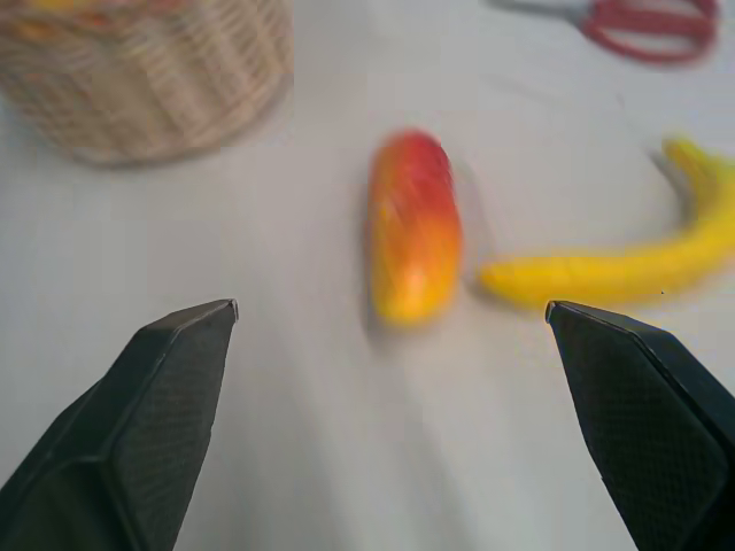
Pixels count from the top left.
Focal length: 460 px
What's the grasp width for the mango at (412, 224) in cm?
Answer:
4.7
Tell me the distance between the camera and the mango at (412, 224). I need it in cm.
Answer:
21.5
